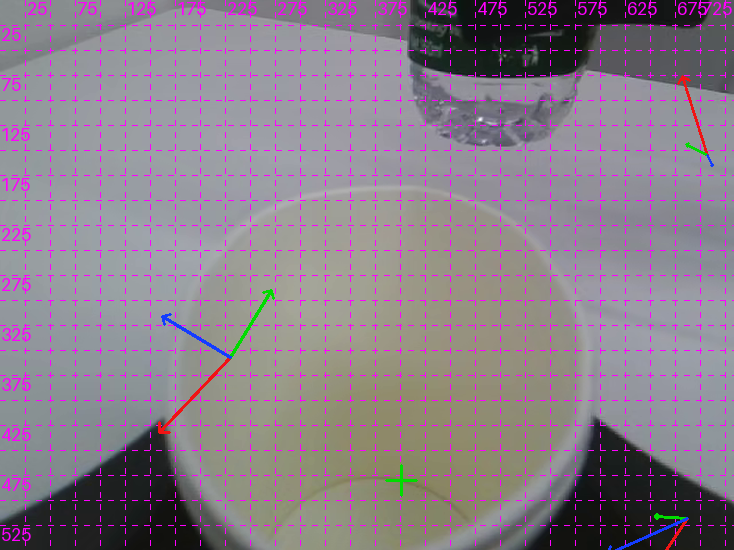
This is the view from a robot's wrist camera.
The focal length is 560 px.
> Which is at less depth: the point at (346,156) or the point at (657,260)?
The point at (657,260)
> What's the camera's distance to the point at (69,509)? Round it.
6 centimeters
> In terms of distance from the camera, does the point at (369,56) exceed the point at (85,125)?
Yes
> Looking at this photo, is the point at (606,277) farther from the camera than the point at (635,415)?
Yes
